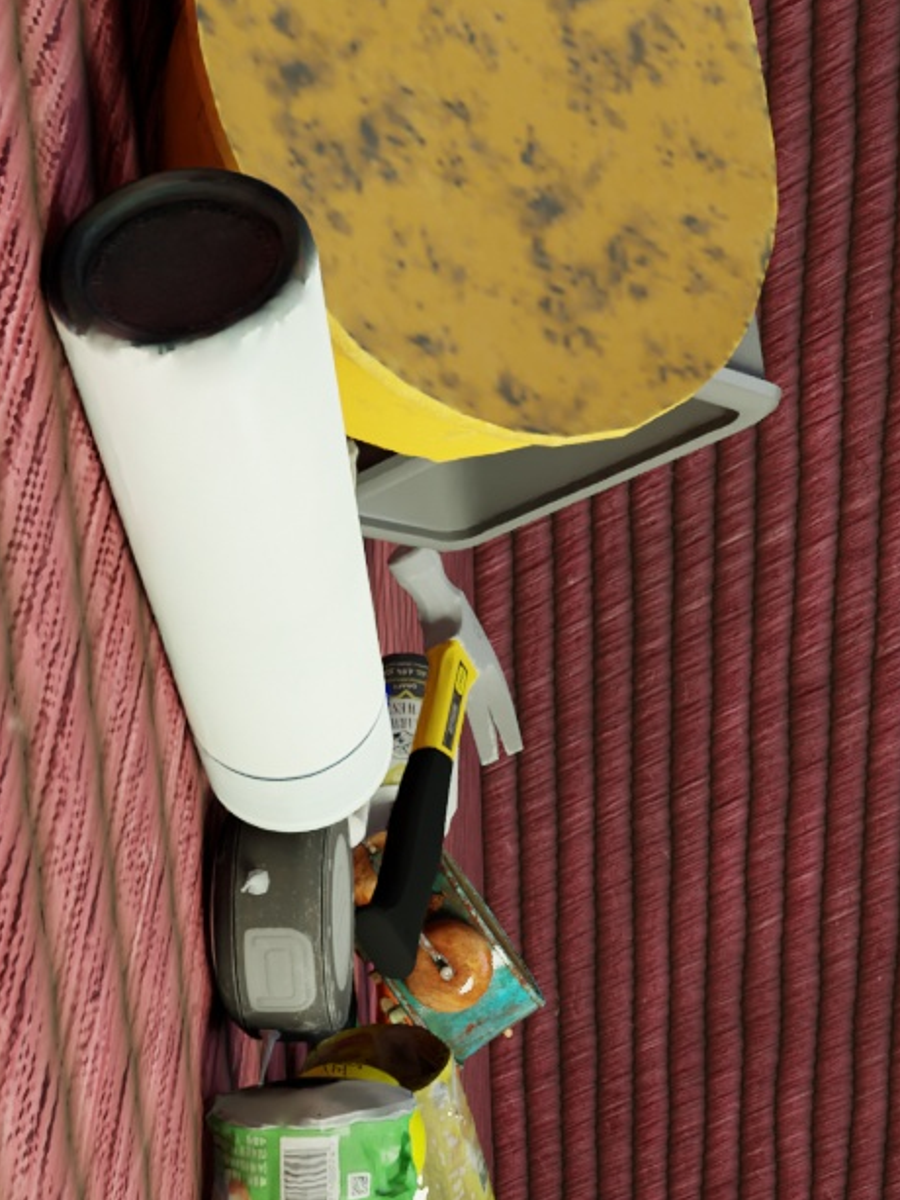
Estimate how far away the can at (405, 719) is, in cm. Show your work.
Edge pixels: (394, 654), (384, 829)
True size across the line of sight ≈ 10.2 cm
Size in the image = √((394 - 384)² + (829 - 654)²) = 175 px
Focal length ≈ 1800 px
Distance = focal length · true size / size in the image = 1800 · 10.2 / 175 = 104.9 cm
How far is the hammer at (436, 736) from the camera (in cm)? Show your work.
Edge pixels: (436, 552), (393, 978)
True size across the line of sight ≈ 22.2 cm
Size in the image = √((436 - 393)² + (978 - 552)²) = 428 px
Distance = focal length · true size / size in the image = 1800 · 22.2 / 428 = 93.4 cm
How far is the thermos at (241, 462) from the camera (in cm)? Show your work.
Edge pixels: (149, 178), (357, 812)
True size across the line of sight ≈ 19.3 cm
Size in the image = √((357 - 149)² + (812 - 178)²) = 667 px
Distance = focal length · true size / size in the image = 1800 · 19.3 / 667 = 52.1 cm
